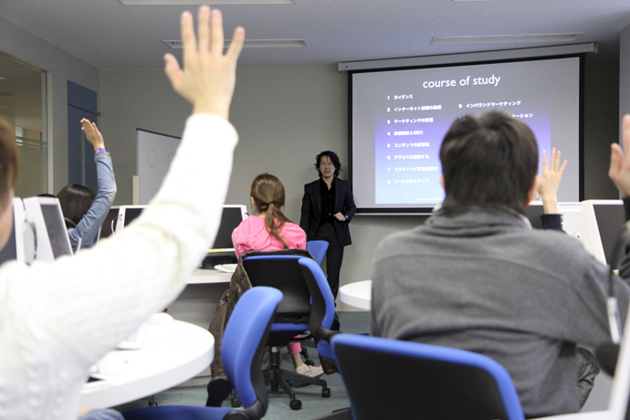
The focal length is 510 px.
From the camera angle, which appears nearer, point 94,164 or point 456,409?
point 456,409

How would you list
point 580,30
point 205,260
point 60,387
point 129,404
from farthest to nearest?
1. point 580,30
2. point 205,260
3. point 129,404
4. point 60,387

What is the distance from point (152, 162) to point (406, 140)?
2720 millimetres

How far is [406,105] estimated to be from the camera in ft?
18.1

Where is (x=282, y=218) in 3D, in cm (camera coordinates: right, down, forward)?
(-19, 5, 301)

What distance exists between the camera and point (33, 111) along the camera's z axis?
501cm

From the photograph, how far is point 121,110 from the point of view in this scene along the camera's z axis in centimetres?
610

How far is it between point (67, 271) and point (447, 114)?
525 cm

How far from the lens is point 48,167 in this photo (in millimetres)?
5113

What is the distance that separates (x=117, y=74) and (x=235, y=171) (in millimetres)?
1841

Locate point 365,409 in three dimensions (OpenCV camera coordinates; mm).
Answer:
(106, 417, 1060)

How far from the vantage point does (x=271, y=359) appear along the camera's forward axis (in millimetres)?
3135

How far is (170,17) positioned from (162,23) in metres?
0.18

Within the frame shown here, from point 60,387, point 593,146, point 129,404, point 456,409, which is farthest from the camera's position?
point 593,146

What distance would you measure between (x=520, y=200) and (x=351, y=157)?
4.66 meters

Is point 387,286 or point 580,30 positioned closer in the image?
point 387,286

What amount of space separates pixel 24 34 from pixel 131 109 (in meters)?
1.56

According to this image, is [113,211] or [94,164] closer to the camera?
[113,211]

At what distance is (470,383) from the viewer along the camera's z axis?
0.88 metres

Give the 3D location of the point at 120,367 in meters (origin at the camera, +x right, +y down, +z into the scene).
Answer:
(-0.45, 0.36, 1.16)

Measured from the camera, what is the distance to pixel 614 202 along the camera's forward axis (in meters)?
2.46

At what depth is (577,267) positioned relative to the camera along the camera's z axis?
93 cm

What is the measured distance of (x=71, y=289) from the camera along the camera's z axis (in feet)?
1.74
